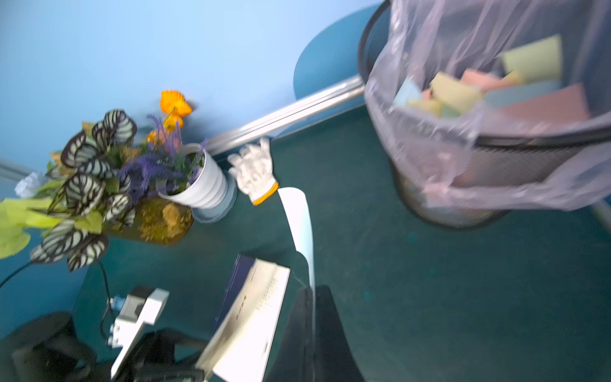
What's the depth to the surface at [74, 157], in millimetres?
333 mm
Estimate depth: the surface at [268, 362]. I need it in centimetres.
36.3 cm
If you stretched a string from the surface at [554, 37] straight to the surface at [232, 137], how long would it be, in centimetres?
56.4 cm
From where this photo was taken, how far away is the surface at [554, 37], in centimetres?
23.0 cm
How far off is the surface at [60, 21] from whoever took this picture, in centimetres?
35.7 cm
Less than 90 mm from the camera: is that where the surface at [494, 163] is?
no
